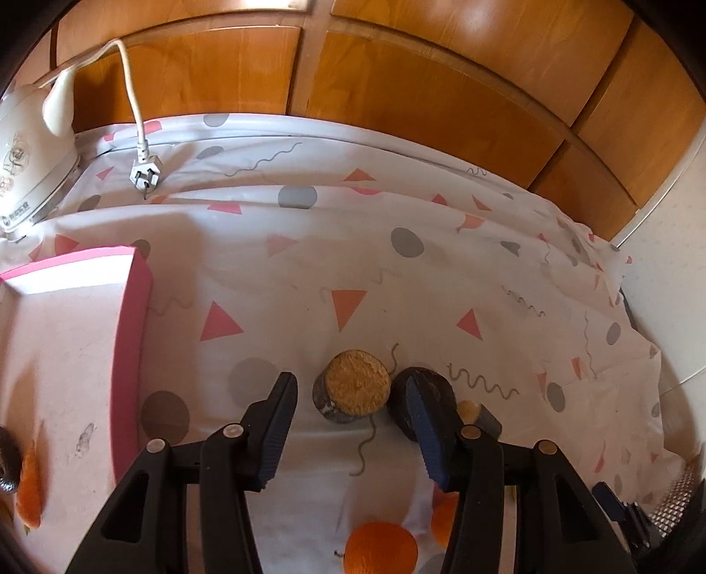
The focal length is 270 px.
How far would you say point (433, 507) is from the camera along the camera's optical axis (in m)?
0.12

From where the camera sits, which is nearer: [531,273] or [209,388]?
[209,388]

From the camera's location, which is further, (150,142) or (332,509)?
(150,142)

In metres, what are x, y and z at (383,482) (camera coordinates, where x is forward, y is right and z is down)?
(0.126, 0.018, 0.096)

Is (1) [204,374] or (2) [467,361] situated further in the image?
(2) [467,361]

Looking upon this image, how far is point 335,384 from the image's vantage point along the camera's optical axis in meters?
0.12

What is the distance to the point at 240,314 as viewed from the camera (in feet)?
0.50

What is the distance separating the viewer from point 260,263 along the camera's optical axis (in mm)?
174

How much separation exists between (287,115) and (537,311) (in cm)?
35.6

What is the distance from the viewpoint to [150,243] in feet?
0.50

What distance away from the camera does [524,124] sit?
25.0 centimetres

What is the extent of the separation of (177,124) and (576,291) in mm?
520

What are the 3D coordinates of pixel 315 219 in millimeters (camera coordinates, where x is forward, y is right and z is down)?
(200, -27, -68)

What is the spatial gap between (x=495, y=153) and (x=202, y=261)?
38.3cm

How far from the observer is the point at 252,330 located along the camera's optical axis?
0.495 feet

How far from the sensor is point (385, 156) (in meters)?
0.27

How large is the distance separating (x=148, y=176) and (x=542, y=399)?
1.328ft

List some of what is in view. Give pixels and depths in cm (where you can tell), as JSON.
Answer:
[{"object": "pink-rimmed tray", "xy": [133, 336], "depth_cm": 11.1}, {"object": "white appliance", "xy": [27, 150]}, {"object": "orange", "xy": [381, 548]}]
